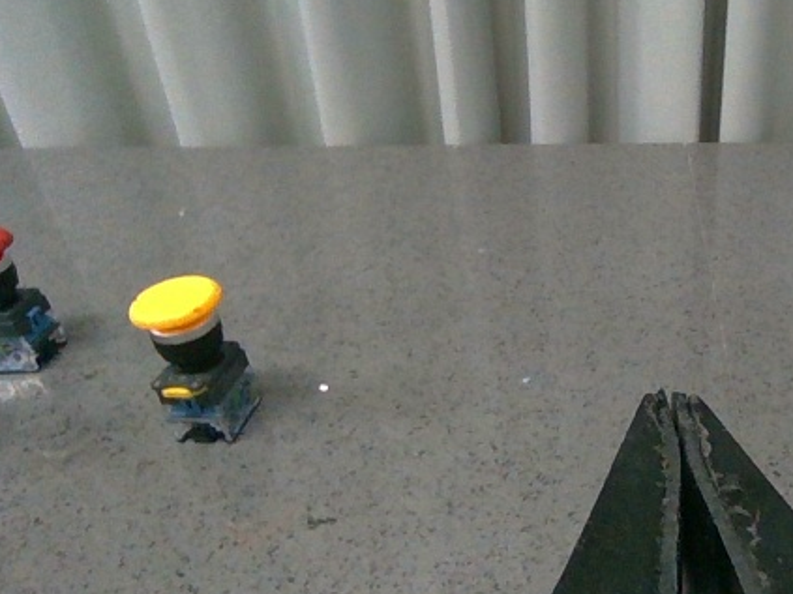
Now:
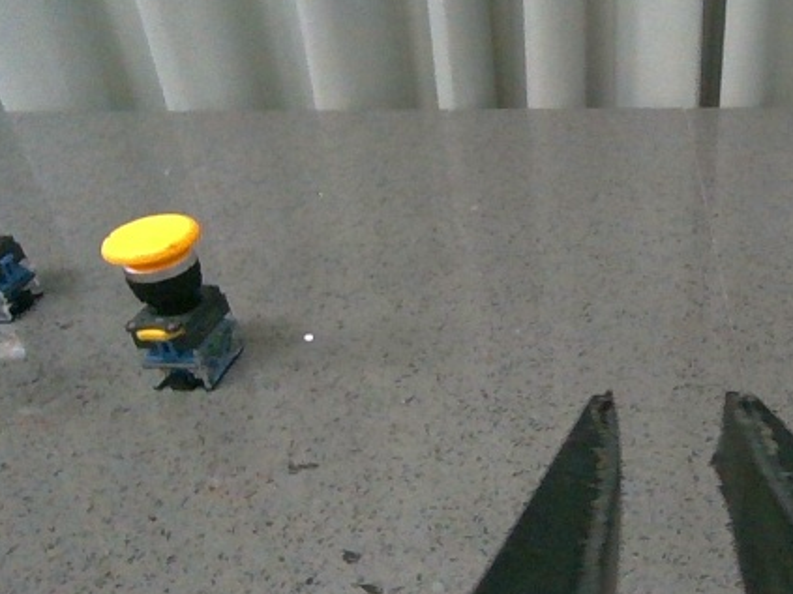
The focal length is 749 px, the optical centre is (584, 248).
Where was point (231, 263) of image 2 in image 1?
[246, 309]
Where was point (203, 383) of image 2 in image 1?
[224, 435]
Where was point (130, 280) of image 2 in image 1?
[156, 341]
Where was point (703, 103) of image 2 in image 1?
[704, 135]
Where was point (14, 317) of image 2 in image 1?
[40, 367]
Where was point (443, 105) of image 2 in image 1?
[448, 140]
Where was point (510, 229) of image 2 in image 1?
[516, 273]
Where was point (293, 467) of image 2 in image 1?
[312, 522]
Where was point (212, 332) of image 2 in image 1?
[233, 387]
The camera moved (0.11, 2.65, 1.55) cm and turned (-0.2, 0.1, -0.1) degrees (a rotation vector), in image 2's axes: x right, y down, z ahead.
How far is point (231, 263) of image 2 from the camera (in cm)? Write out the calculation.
In image 1: (246, 309)
Lens distortion: small
With the camera's turn undone = (246, 309) rotated by (0.2, -0.1, 0.1) degrees = (244, 306)
Disparity in y = 306 - 263 = 43 px
Pixels from centre = 306 - 248 = 58 px
Depth = (focal length · move down - pixels from centre · move ahead) / disparity = (749 · 2.65 - 58 · 1.55) / 43 = (1984.85 - 89.9) / 43 = 1894.95 / 43 = 44.1 cm
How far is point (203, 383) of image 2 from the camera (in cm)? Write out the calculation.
In image 1: (224, 435)
Lens distortion: small
With the camera's turn undone = (224, 435) rotated by (0.2, -0.1, 0.1) degrees = (222, 432)
Disparity in y = 432 - 383 = 49 px
Pixels from centre = 432 - 248 = 184 px
Depth = (focal length · move down - pixels from centre · move ahead) / disparity = (749 · 2.65 - 184 · 1.55) / 49 = (1984.85 - 285.2) / 49 = 1699.65 / 49 = 34.7 cm
